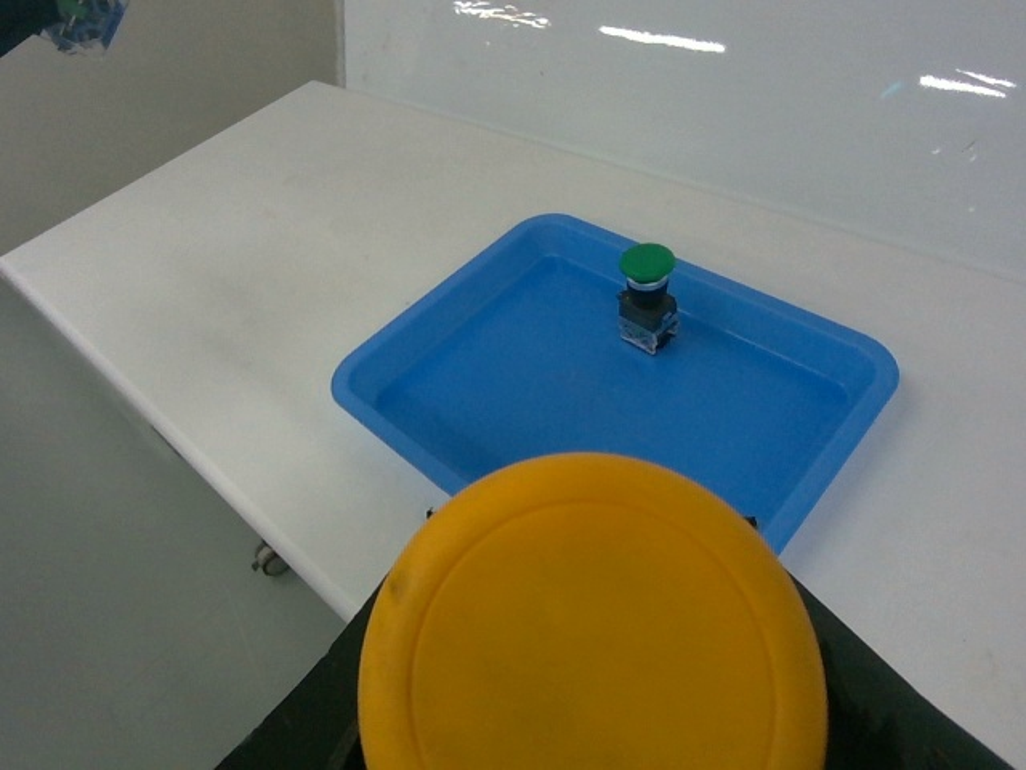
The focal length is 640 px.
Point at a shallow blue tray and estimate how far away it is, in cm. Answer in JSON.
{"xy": [507, 368], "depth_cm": 49.2}
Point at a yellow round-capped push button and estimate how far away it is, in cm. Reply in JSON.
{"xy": [585, 613], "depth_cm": 6.3}
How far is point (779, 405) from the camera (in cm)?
42.7
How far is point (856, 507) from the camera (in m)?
0.374
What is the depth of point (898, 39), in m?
0.476
